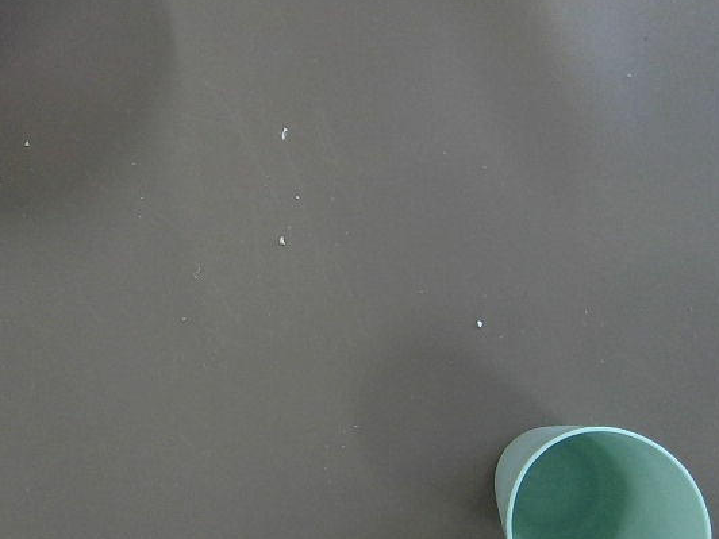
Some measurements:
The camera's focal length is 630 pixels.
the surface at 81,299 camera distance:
13.4 inches.
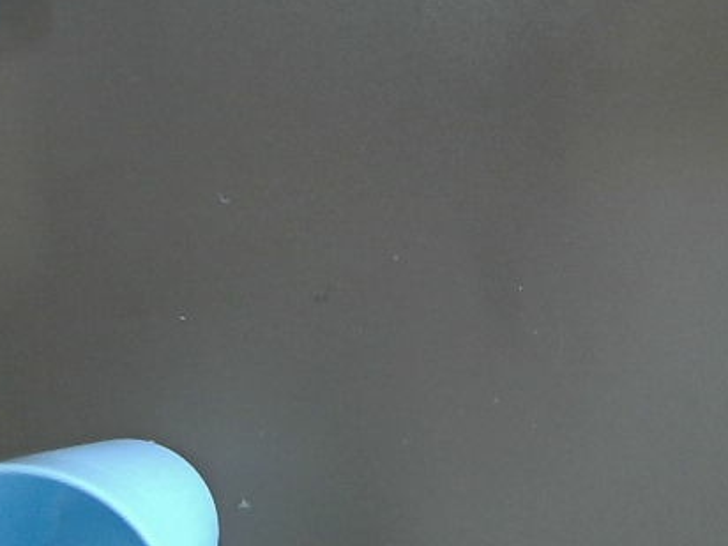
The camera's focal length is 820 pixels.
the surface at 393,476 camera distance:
10.2 inches.
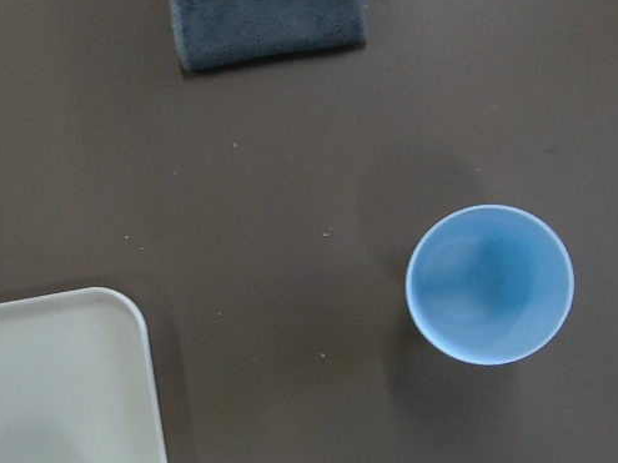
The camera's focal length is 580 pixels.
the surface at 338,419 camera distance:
14.3 inches.
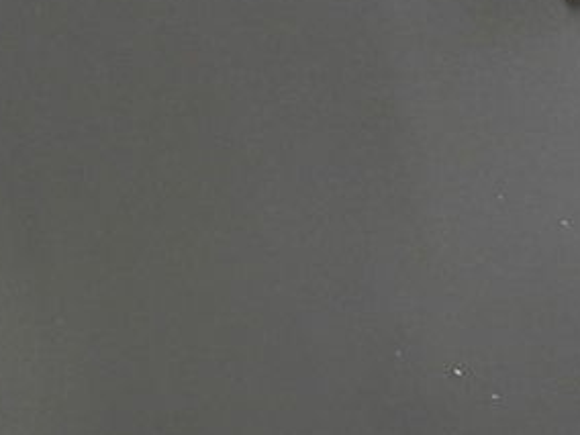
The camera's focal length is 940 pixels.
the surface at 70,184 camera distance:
12.1 inches.
